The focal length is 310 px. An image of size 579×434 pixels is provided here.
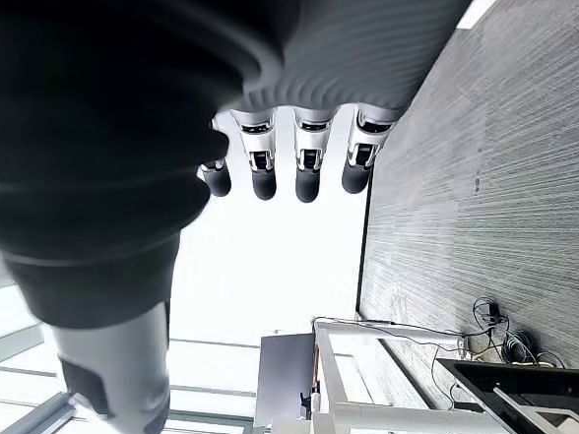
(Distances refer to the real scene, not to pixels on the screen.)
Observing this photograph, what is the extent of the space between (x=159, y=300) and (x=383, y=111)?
8.4cm

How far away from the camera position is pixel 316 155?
0.556 ft

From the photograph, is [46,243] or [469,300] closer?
[46,243]

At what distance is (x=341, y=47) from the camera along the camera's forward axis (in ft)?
0.217

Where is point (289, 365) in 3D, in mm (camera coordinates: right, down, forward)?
(2, 564, 1144)

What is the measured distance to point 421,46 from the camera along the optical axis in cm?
6.9

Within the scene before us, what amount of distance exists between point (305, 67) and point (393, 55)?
0.019 metres

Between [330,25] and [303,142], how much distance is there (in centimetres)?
9.1

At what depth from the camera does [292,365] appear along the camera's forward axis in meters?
1.147

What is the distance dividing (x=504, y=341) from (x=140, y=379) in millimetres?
1310

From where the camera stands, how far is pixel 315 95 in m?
0.080

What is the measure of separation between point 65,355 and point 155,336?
0.016 metres

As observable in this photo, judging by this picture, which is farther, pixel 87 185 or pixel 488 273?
pixel 488 273

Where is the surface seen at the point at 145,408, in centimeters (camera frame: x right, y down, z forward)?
(-3.6, 4.8, 7.4)

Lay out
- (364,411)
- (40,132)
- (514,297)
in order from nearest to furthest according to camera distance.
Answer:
(40,132) < (364,411) < (514,297)

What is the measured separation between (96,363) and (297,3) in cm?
7.6

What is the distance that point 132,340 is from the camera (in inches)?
2.44

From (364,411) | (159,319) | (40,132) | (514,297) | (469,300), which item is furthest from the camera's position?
(469,300)

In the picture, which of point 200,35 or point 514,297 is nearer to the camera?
point 200,35

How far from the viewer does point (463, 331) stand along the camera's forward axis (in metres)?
1.335

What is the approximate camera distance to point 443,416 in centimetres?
68.8

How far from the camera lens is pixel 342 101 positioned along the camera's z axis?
0.282 feet

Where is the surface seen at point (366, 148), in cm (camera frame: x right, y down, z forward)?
(3.6, -3.2, 14.9)
